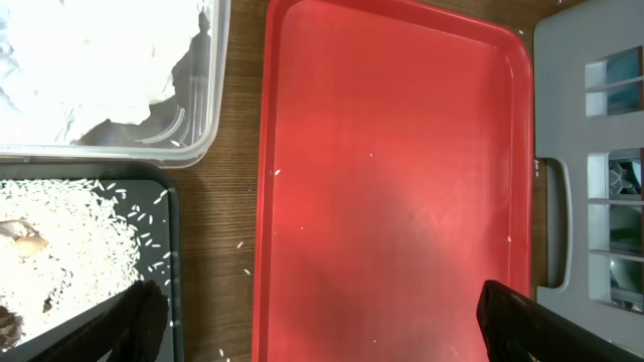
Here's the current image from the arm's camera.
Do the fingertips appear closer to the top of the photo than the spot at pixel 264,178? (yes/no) No.
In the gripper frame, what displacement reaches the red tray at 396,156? Right by 7.2 centimeters, then down by 4.4 centimeters, then forward by 22.3 centimeters.
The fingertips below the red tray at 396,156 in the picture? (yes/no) Yes.
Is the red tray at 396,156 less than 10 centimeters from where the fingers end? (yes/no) No.
